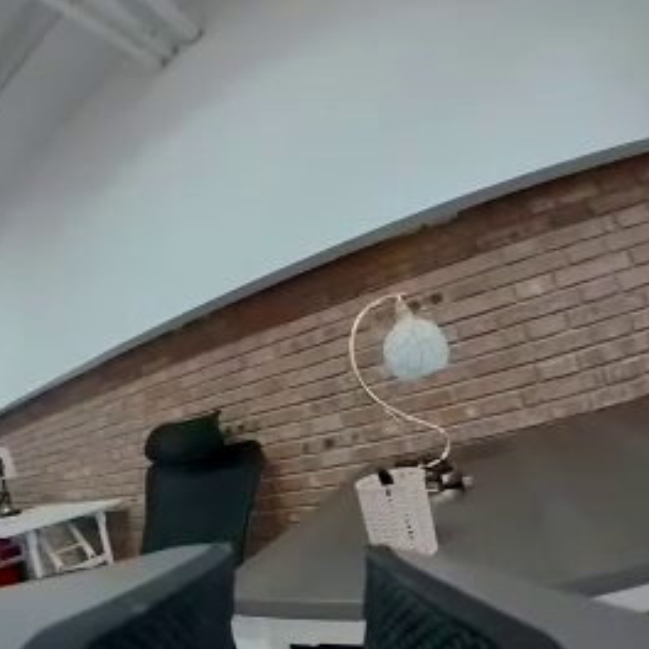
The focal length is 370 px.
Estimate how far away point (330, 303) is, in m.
1.243
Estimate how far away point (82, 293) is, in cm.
169.6
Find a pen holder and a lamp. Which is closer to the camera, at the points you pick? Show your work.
Pen holder: at (394, 512), depth ≈ 40.9 cm
Lamp: at (416, 345), depth ≈ 70.6 cm
Compare the depths: 40.9 < 70.6
Closer to the camera: pen holder
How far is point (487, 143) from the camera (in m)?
0.893
